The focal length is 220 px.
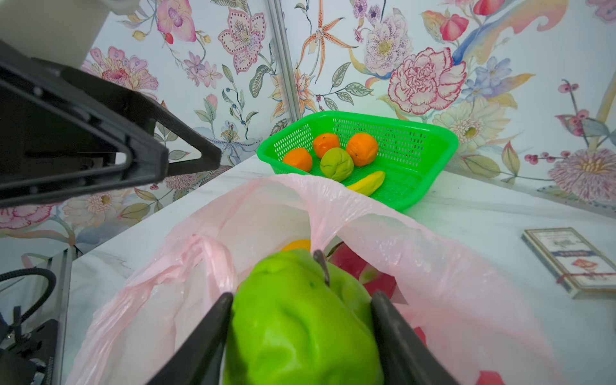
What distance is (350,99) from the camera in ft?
2.097

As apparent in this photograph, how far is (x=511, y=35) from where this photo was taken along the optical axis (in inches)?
13.88

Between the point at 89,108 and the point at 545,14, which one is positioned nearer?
the point at 89,108

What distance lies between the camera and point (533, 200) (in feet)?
1.222

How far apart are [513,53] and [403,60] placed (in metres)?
0.186

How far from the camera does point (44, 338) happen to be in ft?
1.116

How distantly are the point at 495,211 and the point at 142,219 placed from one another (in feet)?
2.709

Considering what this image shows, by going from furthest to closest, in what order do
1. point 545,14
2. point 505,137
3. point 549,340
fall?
point 505,137, point 545,14, point 549,340

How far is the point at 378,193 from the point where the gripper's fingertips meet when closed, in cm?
39.8

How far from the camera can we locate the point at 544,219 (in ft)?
1.121

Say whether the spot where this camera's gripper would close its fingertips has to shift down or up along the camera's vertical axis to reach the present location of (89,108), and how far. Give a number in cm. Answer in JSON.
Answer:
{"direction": "up", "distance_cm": 7.8}

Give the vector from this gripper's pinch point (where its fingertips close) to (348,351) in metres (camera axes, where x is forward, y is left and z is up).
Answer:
(-0.030, -0.016, 0.003)

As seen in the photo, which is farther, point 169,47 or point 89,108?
point 169,47

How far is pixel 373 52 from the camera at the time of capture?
52.9 cm

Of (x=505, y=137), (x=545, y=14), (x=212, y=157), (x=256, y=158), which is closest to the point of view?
(x=212, y=157)

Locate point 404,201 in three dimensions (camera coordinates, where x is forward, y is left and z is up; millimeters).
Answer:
(300, -146, -25)

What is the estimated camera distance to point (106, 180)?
9.4 centimetres

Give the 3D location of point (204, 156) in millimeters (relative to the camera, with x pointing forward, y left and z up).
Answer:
(170, 75, 19)

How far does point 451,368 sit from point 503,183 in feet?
1.291

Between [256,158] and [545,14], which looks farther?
[256,158]

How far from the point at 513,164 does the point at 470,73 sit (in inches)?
7.38

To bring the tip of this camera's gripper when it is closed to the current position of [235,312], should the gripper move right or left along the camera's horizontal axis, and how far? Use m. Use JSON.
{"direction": "left", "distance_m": 0.023}

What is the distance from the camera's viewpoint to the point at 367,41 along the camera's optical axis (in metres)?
0.526

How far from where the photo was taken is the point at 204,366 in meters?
0.067

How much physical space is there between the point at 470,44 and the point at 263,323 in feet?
1.764

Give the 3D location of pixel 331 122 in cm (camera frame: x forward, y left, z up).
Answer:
(61.1, -9.1, 16.0)

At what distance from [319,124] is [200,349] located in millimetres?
602
